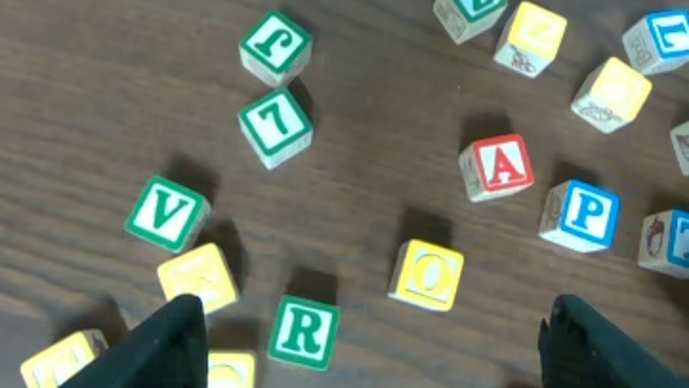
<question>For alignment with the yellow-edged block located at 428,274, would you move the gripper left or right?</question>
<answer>Right</answer>
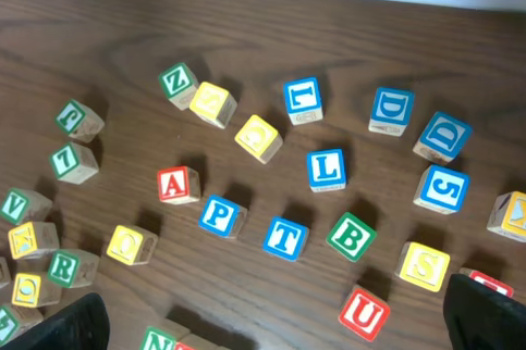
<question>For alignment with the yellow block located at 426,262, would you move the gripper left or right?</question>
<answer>Right</answer>
